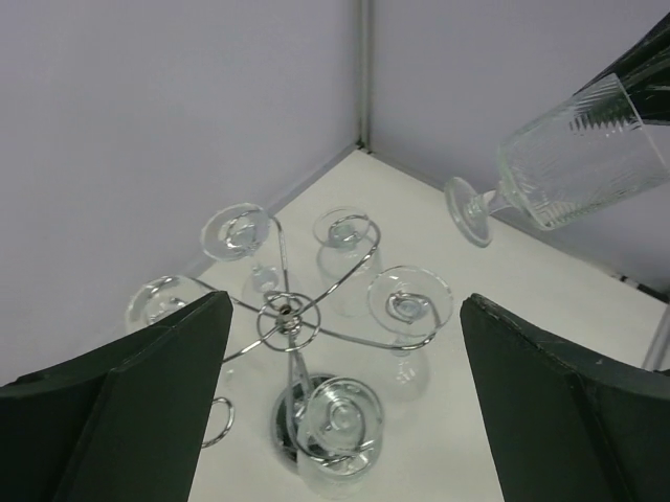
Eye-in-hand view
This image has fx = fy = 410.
> If you measured from the camera, would the spot at pixel <0, 352> or the spot at pixel <612, 244> be closer?
the spot at pixel <0, 352>
> Which is more close to camera, the spot at pixel <260, 417> or the spot at pixel <54, 179>?
the spot at pixel <54, 179>
> The spot at pixel <3, 161> vs the spot at pixel <79, 203>: is the first one farther from the camera?
no
> The spot at pixel <222, 55> is how far from the camera, in inches?
24.6 inches
> How long would a straight line from the spot at pixel <612, 244> to the spot at pixel <0, 352> be, in inches?
41.1 inches
